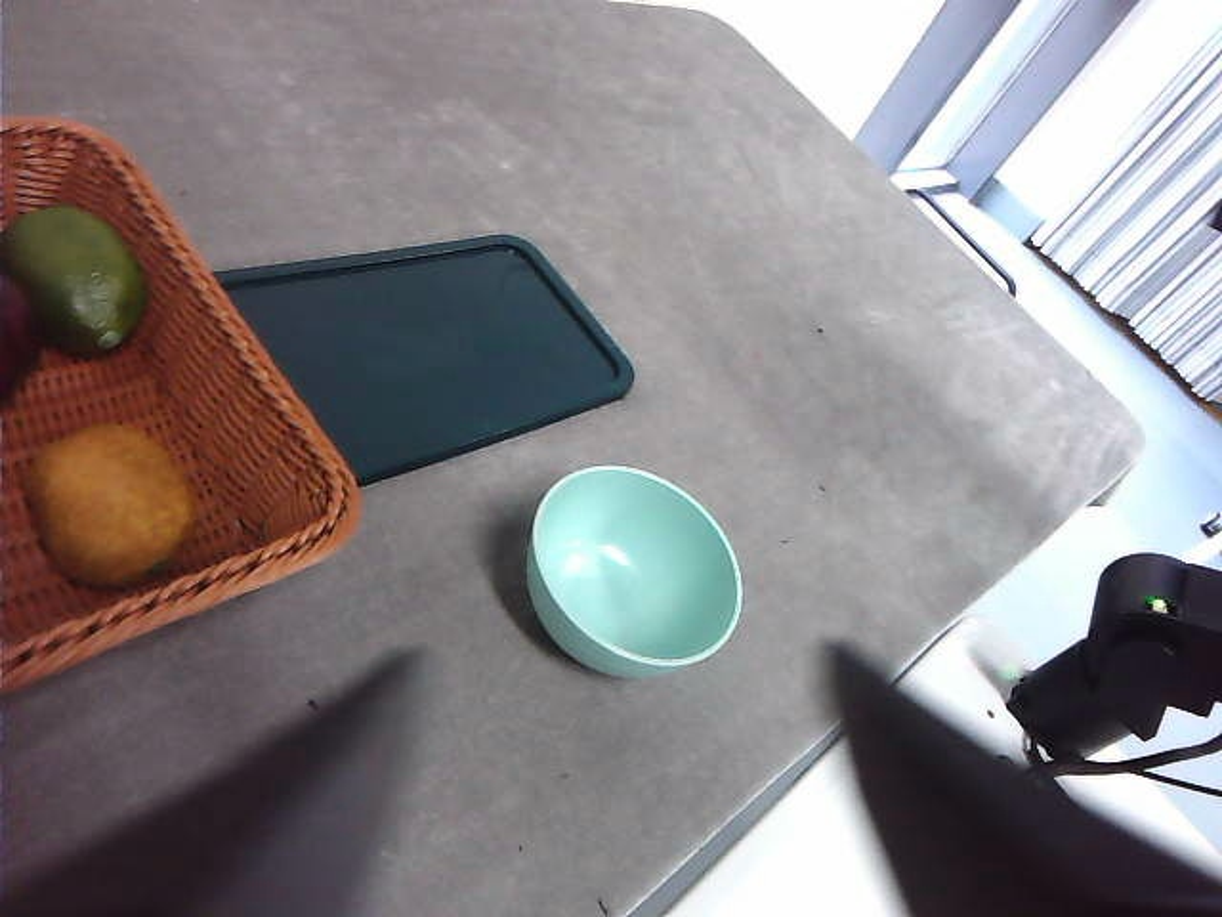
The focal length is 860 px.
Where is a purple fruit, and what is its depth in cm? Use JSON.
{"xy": [20, 339], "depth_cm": 38.1}
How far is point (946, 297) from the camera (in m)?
0.934
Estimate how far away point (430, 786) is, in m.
0.389
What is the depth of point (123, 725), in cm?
35.3
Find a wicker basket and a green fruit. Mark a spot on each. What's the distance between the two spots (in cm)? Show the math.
Wicker basket: pixel (193, 381), depth ≈ 43.0 cm
Green fruit: pixel (79, 276), depth ≈ 40.5 cm
Difference in the image plane ≈ 6.2 cm
Depth difference = 43.0 - 40.5 = 2.5 cm
Straight-line distance = sqrt(difference in the image plane^2 + depth difference^2) = sqrt(6.2^2 + 2.5^2) = 6.7 cm
